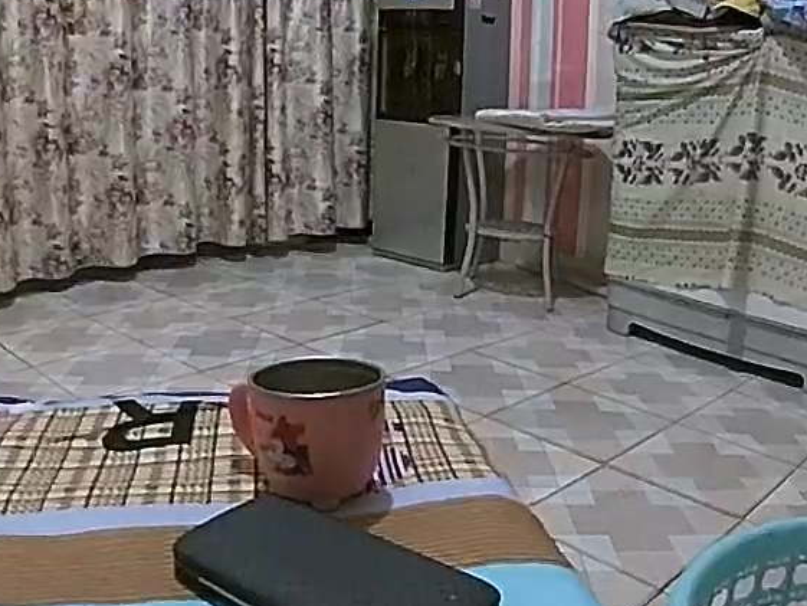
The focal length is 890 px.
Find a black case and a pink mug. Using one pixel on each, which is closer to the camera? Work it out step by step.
Black case: at (337, 593), depth ≈ 40.5 cm
Pink mug: at (315, 428), depth ≈ 48.5 cm
Compare the depths: 40.5 < 48.5
Closer to the camera: black case
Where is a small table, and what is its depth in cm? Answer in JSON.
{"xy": [532, 131], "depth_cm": 255.8}
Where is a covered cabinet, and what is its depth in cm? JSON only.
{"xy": [758, 187], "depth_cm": 196.9}
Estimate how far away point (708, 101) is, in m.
2.004
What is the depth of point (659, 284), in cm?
226.5
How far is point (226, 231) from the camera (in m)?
3.085
